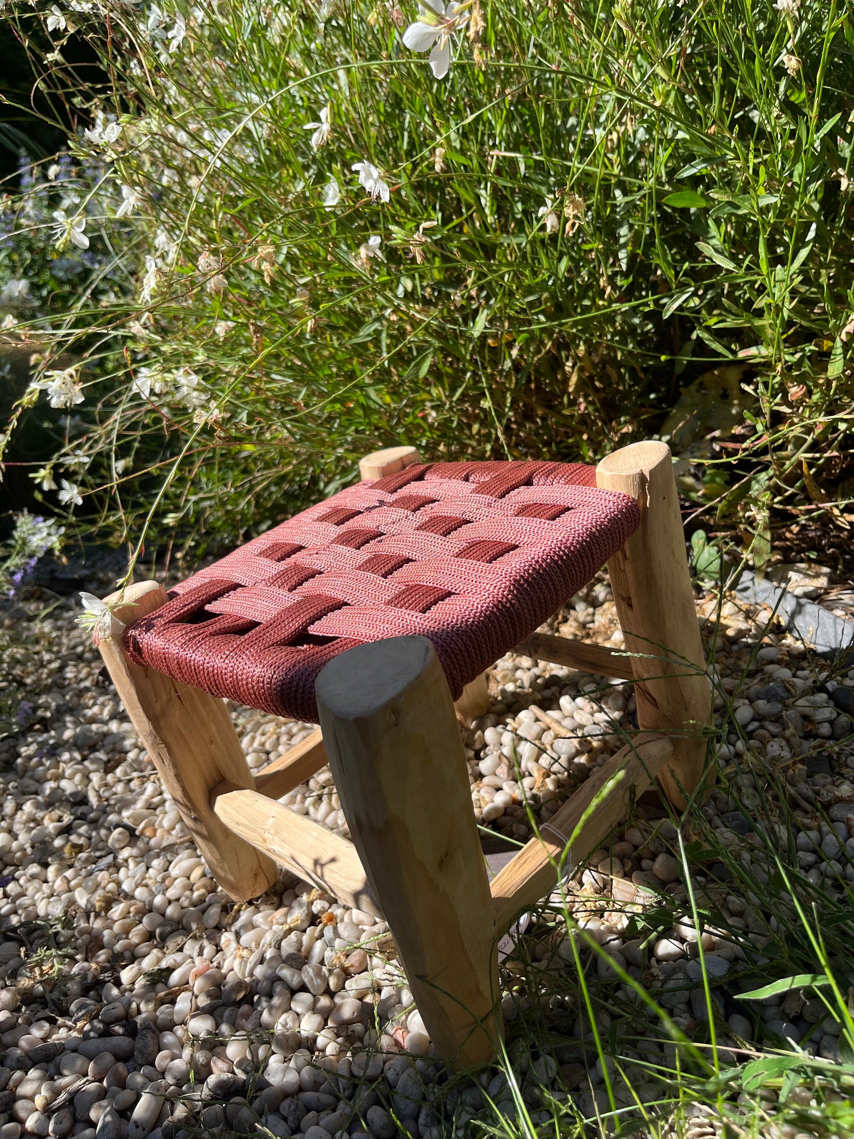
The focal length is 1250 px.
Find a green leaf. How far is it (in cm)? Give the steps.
Location: (786, 985)
Opposite edges: (737, 998), (825, 976)
Size in pixels = √((825 - 737)² + (998 - 976)²) = 91 px
Actual size ≈ 4.8 cm
Depth = focal length × actual size / size in pixels = 1250 × 4.8 / 91 = 65.9 cm
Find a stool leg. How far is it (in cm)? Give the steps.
Location: (416, 831)
Opposite edges: (372, 643), (474, 1061)
Size in pixels = √((474 - 372)² + (1061 - 643)²) = 430 px
Actual size ≈ 22.3 cm
Depth = focal length × actual size / size in pixels = 1250 × 22.3 / 430 = 64.8 cm
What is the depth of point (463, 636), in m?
0.693
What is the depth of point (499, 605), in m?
0.716
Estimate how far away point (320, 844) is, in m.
0.813
